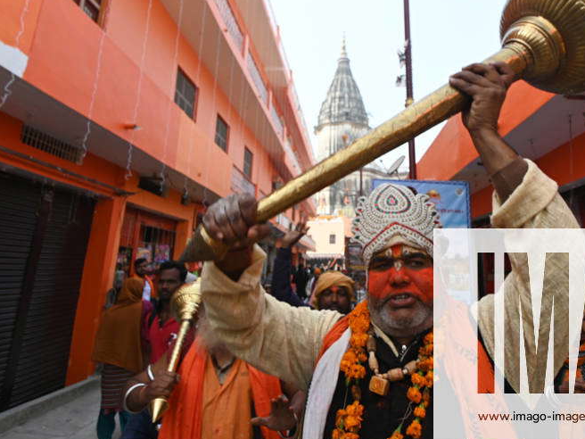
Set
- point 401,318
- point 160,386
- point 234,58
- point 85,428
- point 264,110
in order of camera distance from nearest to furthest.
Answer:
point 401,318 → point 160,386 → point 85,428 → point 234,58 → point 264,110

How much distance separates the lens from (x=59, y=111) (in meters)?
5.03

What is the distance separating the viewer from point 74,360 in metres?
6.77

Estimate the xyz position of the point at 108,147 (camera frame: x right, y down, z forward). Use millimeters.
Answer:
(-2736, -1105, 6351)

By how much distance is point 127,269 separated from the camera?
806 cm

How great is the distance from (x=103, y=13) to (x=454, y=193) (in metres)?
5.99

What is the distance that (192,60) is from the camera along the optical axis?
953cm

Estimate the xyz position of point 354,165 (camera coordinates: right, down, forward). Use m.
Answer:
(0.19, -0.16, 1.12)

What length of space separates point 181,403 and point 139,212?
664 cm

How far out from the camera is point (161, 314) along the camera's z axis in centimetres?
381

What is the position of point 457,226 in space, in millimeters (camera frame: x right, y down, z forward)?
(2319, 90, 5198)

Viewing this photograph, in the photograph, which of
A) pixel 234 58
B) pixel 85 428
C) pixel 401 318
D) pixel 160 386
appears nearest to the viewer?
pixel 401 318

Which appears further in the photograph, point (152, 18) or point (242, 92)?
point (242, 92)

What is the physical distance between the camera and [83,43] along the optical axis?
5096mm

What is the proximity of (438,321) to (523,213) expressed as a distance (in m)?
0.68

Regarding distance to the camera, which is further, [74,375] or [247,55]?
[247,55]

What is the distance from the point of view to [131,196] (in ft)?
25.6

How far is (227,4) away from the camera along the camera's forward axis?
34.4 ft

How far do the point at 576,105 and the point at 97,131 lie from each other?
6264 millimetres

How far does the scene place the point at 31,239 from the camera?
19.2ft

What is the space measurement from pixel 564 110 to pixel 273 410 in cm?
487

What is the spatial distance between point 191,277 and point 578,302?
459 centimetres

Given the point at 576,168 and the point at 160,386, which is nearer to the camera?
the point at 160,386
